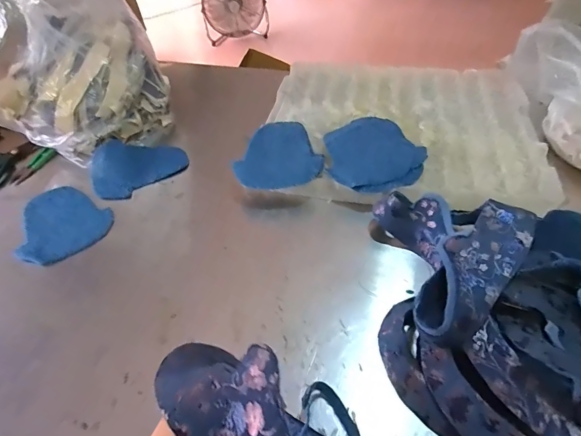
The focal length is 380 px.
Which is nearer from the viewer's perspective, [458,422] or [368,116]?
[458,422]

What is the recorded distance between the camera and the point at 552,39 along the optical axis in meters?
0.592

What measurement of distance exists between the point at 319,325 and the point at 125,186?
1.310ft

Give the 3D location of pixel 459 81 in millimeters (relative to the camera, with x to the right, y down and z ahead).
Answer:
(329, -266, 724)

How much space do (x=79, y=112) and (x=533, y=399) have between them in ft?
2.349

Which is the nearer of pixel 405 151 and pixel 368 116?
pixel 405 151

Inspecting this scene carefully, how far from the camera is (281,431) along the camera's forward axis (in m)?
0.183

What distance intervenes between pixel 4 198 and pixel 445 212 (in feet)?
2.279

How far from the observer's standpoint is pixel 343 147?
576mm

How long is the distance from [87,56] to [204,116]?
242mm

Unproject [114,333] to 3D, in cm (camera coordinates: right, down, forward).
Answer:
(-20.5, 13.4, 44.4)

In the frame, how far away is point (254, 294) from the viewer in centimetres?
46.0

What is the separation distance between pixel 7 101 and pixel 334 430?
665 mm

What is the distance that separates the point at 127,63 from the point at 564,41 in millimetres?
735

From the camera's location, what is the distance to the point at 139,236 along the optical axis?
53.9cm

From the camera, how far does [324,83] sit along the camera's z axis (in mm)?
763

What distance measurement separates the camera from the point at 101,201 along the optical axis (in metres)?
0.597

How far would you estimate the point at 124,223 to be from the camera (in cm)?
56.6

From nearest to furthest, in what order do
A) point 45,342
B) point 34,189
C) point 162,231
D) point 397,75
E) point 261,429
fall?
point 261,429, point 45,342, point 162,231, point 34,189, point 397,75

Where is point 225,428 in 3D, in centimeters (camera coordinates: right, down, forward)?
(-3.4, 10.9, 19.9)

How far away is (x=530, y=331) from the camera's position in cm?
35.1

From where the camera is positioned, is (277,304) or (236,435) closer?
(236,435)

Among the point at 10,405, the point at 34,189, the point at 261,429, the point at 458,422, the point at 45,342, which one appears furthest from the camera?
the point at 34,189
